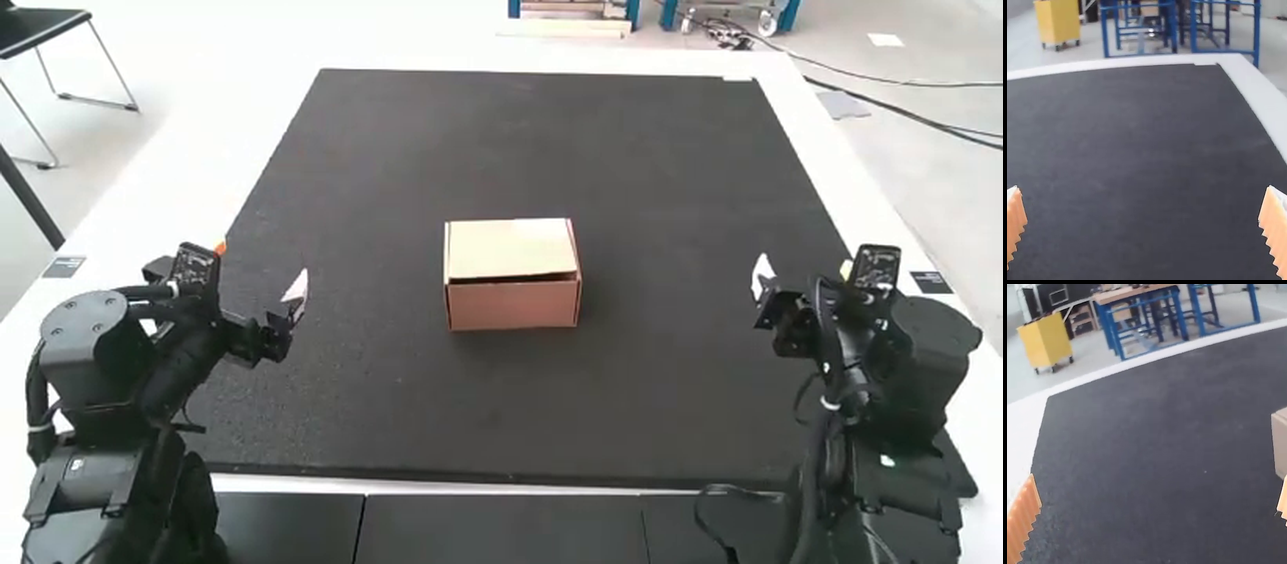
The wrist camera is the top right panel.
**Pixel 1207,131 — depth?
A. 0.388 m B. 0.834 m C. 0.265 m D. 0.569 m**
D. 0.569 m

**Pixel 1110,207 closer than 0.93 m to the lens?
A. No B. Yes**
B. Yes

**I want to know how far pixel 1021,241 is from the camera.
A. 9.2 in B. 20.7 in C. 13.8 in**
C. 13.8 in

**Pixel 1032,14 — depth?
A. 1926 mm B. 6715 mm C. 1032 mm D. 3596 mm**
B. 6715 mm

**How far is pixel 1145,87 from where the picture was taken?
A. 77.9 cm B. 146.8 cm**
A. 77.9 cm

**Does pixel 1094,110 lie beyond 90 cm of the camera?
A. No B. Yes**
A. No

